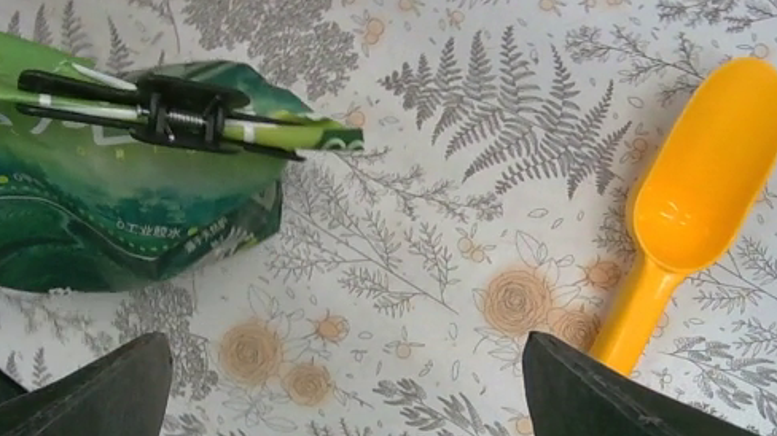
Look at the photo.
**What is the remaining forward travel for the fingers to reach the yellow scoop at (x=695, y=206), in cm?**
approx. 16.8 centimetres

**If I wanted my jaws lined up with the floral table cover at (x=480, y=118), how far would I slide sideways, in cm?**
8.1 centimetres to the right

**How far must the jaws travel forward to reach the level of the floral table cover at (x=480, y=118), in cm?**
approx. 24.4 centimetres

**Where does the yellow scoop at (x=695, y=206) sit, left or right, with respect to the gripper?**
right

